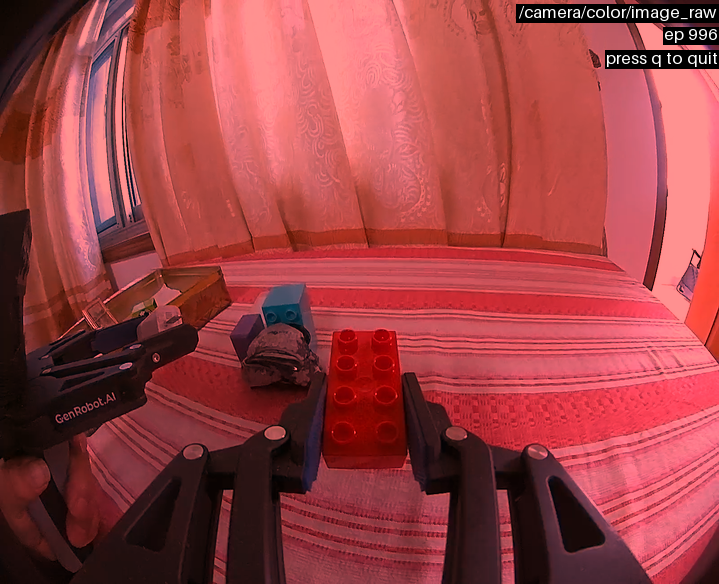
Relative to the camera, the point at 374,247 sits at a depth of 51.9cm.
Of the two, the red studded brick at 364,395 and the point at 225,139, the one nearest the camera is the red studded brick at 364,395.
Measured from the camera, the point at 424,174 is 42.3cm away.
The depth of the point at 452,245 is 49.7cm.
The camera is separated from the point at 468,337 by 25.0cm.
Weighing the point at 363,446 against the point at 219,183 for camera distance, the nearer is the point at 363,446.
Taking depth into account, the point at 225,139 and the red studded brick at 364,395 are 54.3cm apart.
